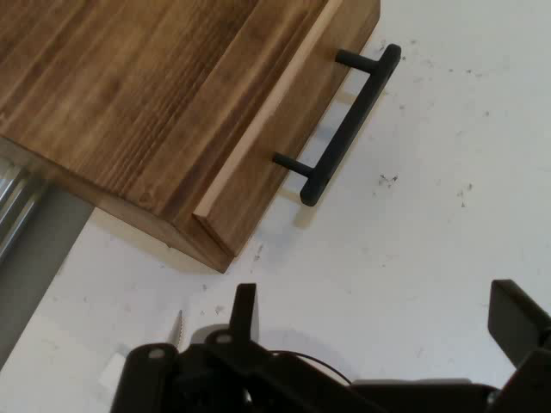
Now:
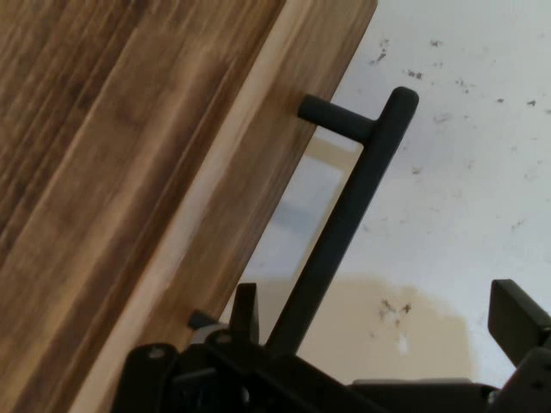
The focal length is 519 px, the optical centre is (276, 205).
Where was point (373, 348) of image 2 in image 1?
[374, 200]
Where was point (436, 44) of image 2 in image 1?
[414, 42]
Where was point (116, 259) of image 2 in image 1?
[250, 95]
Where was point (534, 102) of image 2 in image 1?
[470, 71]
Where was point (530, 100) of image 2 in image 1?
[468, 69]
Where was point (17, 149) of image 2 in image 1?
[200, 49]
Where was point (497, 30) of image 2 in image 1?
[449, 35]
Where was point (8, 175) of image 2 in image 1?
[195, 60]
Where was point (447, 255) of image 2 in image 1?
[419, 149]
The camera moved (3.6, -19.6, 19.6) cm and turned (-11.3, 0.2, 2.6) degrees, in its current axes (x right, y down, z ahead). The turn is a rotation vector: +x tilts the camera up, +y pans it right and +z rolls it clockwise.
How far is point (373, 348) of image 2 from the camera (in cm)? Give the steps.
Match in image 1: (374, 200)
Lens distortion: small
With the camera's turn undone = (374, 200) rotated by (11.3, -0.2, -2.6) degrees = (372, 92)
Disparity in y = 92 - 348 = -256 px
Pixels from centre = 92 - 205 = -113 px
Depth = (focal length × move down - pixels from centre × move ahead) / disparity = (519 × (-19.6) - (-113) × 19.6) / (-256) = (-10172.4 - (-2214.8)) / (-256) = -7957.6 / (-256) = 31.1 cm
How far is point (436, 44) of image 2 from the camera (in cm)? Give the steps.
Match in image 1: (414, 42)
Lens distortion: small
With the camera's turn undone = (414, 42) rotated by (11.3, -0.2, -2.6) degrees = (414, -86)
Disparity in y = -86 - 44 = -130 px
Pixels from centre = -86 - 205 = -291 px
Depth = (focal length × move down - pixels from centre × move ahead) / disparity = (519 × (-19.6) - (-291) × 19.6) / (-130) = (-10172.4 - (-5703.6)) / (-130) = -4468.8 / (-130) = 34.4 cm
